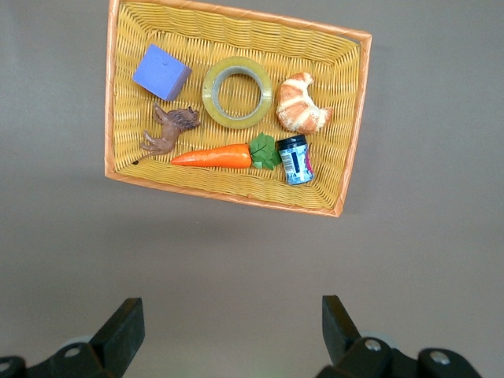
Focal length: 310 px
Prompt: so where's the yellow tape roll relative to the camera? x, y, z please, in m, axes x right, y down, z forward.
Response: (-0.029, -0.193, 0.469)

